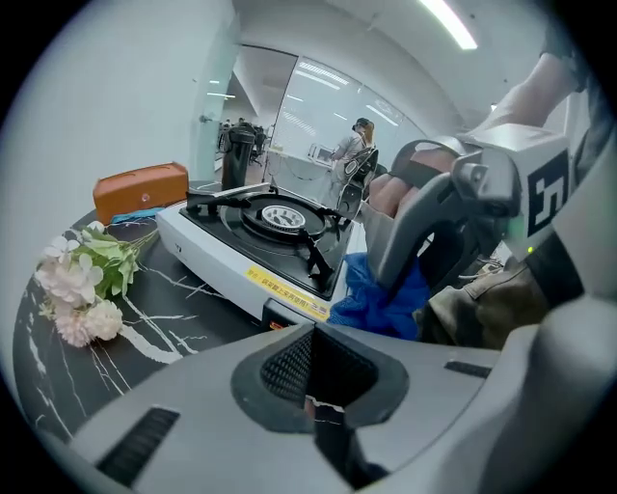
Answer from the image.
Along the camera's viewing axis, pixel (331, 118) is 80.2 inches out.
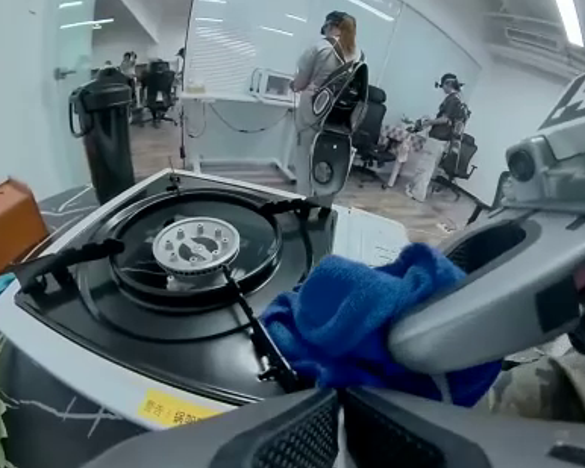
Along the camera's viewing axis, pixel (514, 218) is 3.5 inches out.
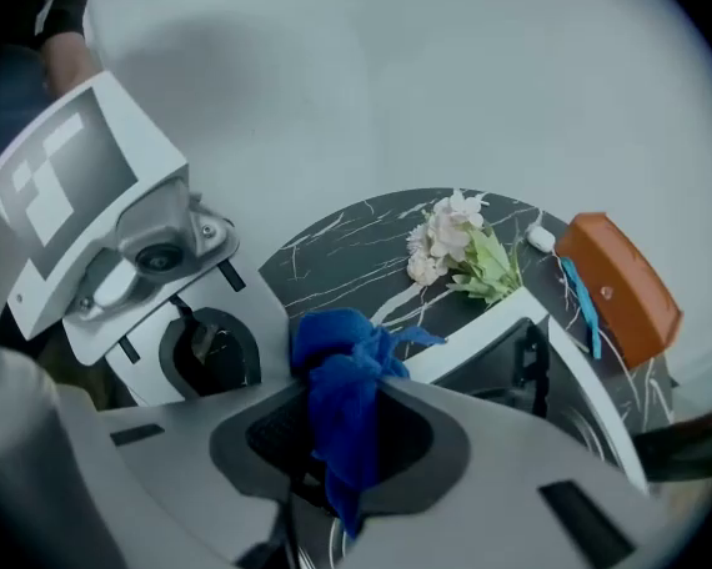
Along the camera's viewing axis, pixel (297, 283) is 11.3 inches out.
